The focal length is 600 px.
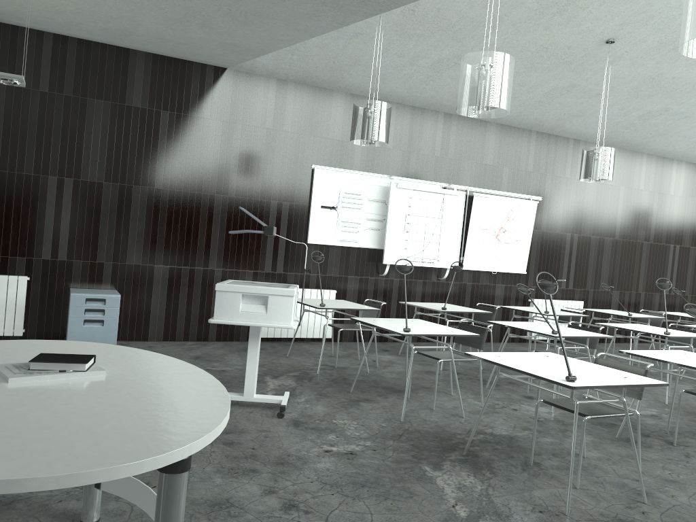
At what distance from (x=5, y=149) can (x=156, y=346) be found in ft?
8.39

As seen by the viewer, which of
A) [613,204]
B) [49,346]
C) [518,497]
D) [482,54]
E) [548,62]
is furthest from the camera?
[613,204]

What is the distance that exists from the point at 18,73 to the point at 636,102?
7.78 metres

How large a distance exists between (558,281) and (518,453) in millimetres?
6087

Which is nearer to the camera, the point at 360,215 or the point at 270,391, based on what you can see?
the point at 270,391

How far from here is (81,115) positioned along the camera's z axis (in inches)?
255

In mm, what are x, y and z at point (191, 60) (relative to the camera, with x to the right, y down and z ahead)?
(-1798, -2304, 6916)

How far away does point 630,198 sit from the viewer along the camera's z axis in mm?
10115

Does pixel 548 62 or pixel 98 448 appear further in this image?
pixel 548 62

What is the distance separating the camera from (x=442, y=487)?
3.26 meters

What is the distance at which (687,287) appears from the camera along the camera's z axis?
10876 mm

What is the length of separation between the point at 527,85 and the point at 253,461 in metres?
6.31

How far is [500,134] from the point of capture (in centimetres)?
890

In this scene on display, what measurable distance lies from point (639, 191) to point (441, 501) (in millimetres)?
8741

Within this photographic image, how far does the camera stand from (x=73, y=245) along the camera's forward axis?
6495 mm

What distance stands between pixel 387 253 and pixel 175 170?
285 centimetres

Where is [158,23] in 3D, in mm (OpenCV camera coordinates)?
(-1568, -1967, 4992)

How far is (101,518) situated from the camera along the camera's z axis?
262 centimetres

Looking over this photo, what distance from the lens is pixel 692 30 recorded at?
2.61 meters

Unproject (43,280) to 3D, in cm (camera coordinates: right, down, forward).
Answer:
(-323, 21, 639)

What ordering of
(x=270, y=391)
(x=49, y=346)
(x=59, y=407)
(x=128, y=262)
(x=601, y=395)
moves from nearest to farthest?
(x=59, y=407) < (x=49, y=346) < (x=270, y=391) < (x=601, y=395) < (x=128, y=262)

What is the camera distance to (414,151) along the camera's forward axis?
828 cm
